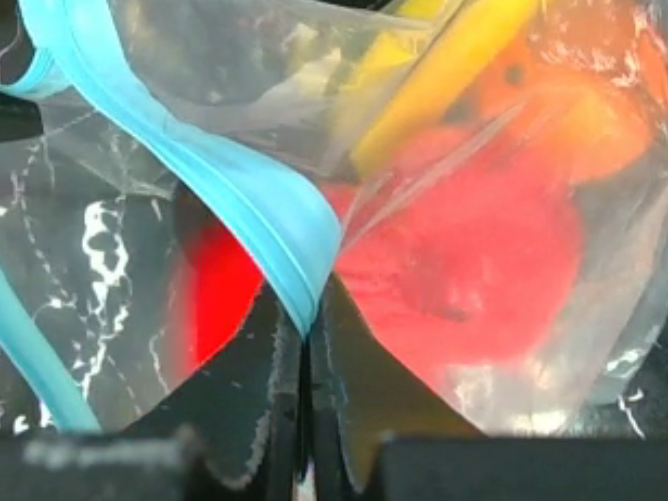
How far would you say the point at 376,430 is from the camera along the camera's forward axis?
0.08m

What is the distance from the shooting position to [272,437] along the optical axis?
8.1cm

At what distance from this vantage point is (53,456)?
0.03 m

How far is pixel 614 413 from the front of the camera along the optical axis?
1.291 feet

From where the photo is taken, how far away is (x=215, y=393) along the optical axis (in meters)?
0.09

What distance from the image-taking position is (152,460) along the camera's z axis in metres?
0.04

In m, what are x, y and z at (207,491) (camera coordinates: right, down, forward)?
(-0.006, 0.012, 0.043)

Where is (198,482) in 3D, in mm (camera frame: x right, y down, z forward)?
(-7, 11, 41)

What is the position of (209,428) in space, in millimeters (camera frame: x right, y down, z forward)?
(-12, 17, 83)

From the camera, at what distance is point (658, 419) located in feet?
1.28

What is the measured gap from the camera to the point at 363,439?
7.9 cm

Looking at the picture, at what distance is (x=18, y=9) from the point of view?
0.43m
